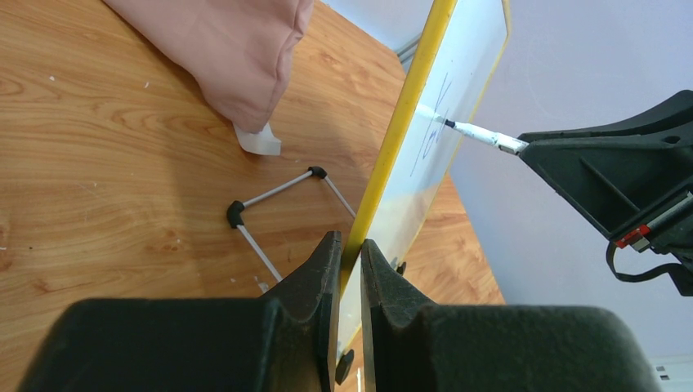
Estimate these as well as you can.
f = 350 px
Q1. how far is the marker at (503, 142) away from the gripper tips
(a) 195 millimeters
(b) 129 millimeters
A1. (b) 129 millimeters

